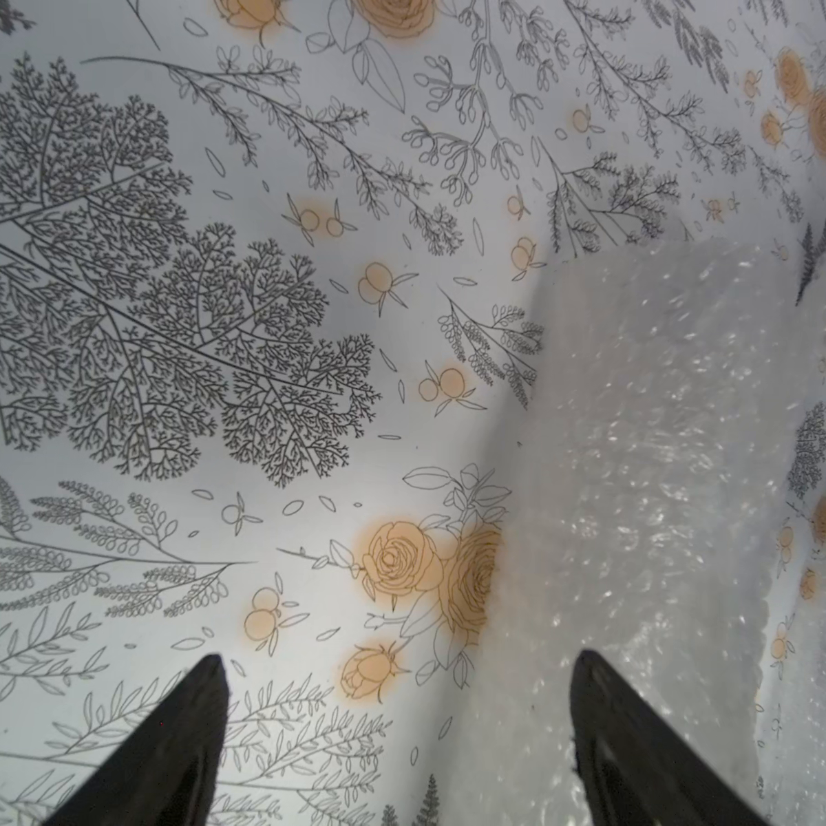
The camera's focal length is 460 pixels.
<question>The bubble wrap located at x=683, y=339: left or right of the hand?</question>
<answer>right</answer>
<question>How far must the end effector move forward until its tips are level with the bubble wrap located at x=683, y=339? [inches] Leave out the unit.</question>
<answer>2.8</answer>
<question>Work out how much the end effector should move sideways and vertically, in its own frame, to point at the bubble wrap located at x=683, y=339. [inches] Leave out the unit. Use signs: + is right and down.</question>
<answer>(3.5, -1.7)</answer>
